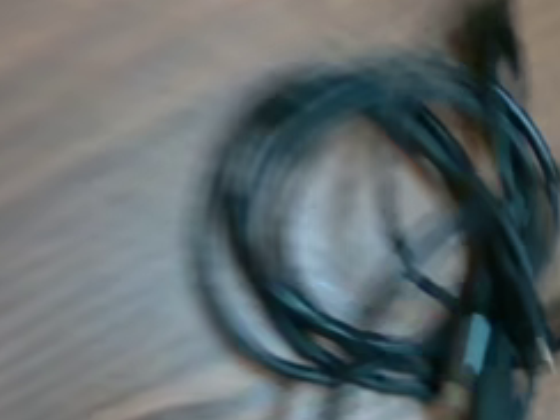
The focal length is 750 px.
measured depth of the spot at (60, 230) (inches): 9
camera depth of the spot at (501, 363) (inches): 9
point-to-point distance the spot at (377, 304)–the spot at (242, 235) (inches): 2
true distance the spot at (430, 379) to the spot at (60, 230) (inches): 5
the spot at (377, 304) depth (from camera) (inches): 9
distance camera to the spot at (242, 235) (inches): 9
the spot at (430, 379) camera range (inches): 9
